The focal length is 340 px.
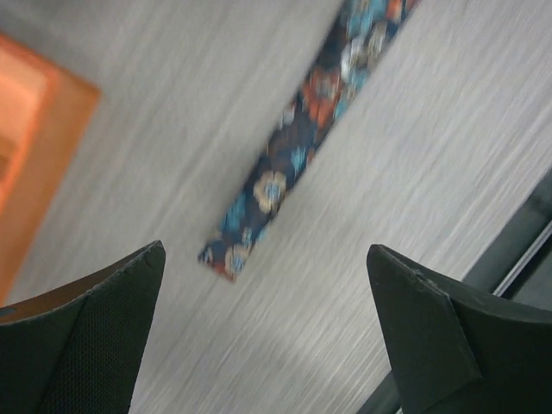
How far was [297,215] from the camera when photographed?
0.868 feet

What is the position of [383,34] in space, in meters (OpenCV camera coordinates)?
(0.077, -0.126, 0.244)

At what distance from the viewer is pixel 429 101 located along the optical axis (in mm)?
250

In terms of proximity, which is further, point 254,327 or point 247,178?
point 254,327

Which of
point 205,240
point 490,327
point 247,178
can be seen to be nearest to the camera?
point 490,327

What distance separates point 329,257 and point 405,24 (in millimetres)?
182

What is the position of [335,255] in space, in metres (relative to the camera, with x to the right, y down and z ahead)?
(0.046, 0.037, 0.266)

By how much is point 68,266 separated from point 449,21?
0.35m

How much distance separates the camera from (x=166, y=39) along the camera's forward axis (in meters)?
0.26

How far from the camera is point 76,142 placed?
10.50 inches

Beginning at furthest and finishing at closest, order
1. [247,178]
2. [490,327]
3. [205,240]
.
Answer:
[205,240] > [247,178] > [490,327]

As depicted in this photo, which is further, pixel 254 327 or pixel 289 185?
pixel 254 327

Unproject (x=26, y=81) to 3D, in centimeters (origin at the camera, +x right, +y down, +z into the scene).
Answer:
(-19.2, -9.8, 25.7)

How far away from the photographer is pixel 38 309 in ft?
0.25

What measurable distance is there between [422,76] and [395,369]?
21.2 centimetres

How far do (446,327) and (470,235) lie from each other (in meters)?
0.20

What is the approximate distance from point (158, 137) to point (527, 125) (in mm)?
279

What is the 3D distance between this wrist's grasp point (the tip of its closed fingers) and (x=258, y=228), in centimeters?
9.7

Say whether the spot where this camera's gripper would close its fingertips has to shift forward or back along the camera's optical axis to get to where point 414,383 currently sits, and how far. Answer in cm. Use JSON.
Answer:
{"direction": "back", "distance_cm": 4.5}

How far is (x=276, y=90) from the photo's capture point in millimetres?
256

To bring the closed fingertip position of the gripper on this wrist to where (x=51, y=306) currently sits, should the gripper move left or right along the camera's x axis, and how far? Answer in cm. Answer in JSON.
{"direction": "left", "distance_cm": 5.0}

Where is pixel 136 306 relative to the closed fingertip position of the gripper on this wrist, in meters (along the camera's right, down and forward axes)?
(-0.045, 0.016, -0.032)

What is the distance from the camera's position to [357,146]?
25.7 cm

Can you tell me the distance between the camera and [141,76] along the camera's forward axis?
26.1 centimetres

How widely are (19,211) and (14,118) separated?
0.08 m

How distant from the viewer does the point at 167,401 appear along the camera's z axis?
28.7cm
